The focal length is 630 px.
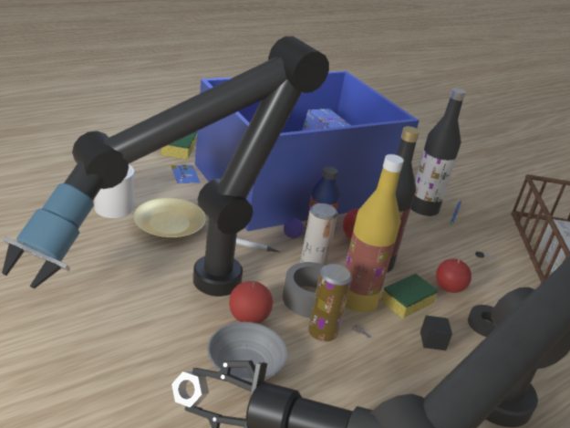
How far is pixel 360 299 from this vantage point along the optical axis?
115.2 centimetres

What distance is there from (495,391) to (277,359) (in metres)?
0.388

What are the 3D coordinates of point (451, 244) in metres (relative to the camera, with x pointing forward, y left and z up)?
(1.408, -0.371, -0.067)

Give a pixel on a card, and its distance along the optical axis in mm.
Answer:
[185, 173], 1502 mm

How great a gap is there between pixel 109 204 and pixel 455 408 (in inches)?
33.04

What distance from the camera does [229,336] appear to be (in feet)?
3.406

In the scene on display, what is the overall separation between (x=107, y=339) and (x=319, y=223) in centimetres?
42.9

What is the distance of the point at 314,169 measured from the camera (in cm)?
133.3

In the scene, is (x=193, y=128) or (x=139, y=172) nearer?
(x=193, y=128)

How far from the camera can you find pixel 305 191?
1356 millimetres

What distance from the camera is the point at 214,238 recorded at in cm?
110.1

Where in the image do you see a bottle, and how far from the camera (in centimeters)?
(374,240), 108.2 centimeters

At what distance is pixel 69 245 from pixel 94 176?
0.115 metres

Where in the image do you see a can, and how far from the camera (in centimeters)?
[329, 302], 103.7 centimeters

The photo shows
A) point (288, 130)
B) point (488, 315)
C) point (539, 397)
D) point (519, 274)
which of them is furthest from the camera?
point (288, 130)

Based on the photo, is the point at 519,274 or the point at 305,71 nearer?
the point at 305,71

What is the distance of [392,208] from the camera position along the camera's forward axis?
42.04 inches

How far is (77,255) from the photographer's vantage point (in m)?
1.192

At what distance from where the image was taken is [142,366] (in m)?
0.986

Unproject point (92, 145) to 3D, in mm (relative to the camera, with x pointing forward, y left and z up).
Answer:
(1011, 308, 110)
